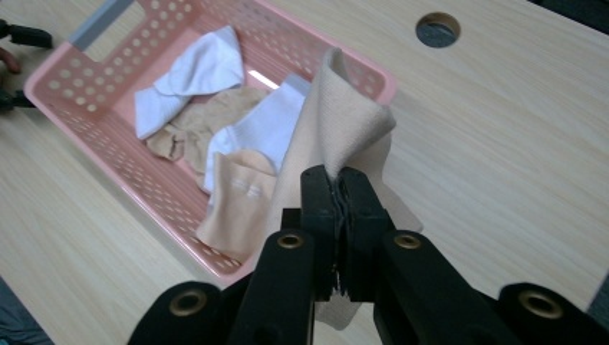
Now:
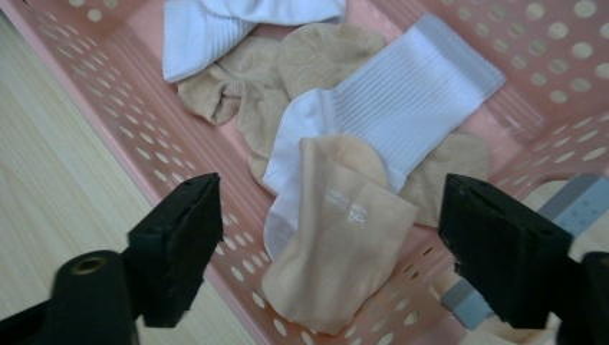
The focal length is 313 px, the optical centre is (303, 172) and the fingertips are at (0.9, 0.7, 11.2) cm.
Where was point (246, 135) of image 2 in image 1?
[191, 162]
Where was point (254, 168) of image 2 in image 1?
[198, 181]
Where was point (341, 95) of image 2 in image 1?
[239, 127]
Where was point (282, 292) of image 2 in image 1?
[206, 232]
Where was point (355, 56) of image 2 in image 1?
[250, 104]
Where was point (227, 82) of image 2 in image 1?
[175, 133]
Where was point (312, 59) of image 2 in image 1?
[224, 111]
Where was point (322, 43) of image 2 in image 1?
[230, 101]
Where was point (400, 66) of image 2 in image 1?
[276, 105]
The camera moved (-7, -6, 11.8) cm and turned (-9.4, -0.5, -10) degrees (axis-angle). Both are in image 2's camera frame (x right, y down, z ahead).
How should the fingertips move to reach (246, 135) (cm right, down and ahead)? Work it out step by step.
In image 1: (191, 162)
Lens distortion: small
With the camera's turn undone = (191, 162) rotated by (9.4, 0.5, 10) degrees = (199, 91)
Shift in x = 199 − 246 = -47 px
Pixels from centre = 199 − 303 = -104 px
Depth = (focal length × move right − pixels from centre × move ahead) / shift = (313 × (-7) − (-104) × 11.8) / (-47) = (-2191 − (-1227.2)) / (-47) = -963.8 / (-47) = 20.5 cm
Right of the camera = (x − centre x) × depth / focal length = (246 − 303) × 20.5 / 313 = -3.7 cm
Down from the camera = (y − centre y) × depth / focal length = (135 − 172) × 20.5 / 313 = -2.4 cm
Offset = (right, down, depth) − fingertips = (-3.7, -2.4, 20.5) − (0.9, 0.7, 11.2) = (-4.6, -3.1, 9.3) cm
Between the fingers? no
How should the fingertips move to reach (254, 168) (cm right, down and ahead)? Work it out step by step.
In image 1: (198, 181)
Lens distortion: small
With the camera's turn undone = (198, 181) rotated by (9.4, 0.5, 10) degrees = (204, 111)
Shift in y = 111 − 168 = -57 px
Pixels from centre = 111 − 172 = -61 px
Depth = (focal length × move down − pixels from centre × move ahead) / shift = (313 × (-6) − (-61) × 11.8) / (-57) = (-1878 − (-719.8)) / (-57) = -1158.2 / (-57) = 20.3 cm
Right of the camera = (x − centre x) × depth / focal length = (254 − 303) × 20.3 / 313 = -3.2 cm
Down from the camera = (y − centre y) × depth / focal length = (168 − 172) × 20.3 / 313 = -0.3 cm
Offset = (right, down, depth) − fingertips = (-3.2, -0.3, 20.3) − (0.9, 0.7, 11.2) = (-4.1, -1.0, 9.1) cm
Between the fingers? no
